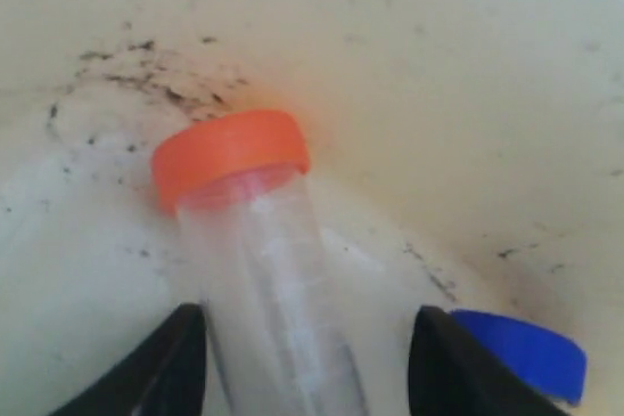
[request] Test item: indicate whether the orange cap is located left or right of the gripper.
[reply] Left.
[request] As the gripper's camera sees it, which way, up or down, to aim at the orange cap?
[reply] Up.
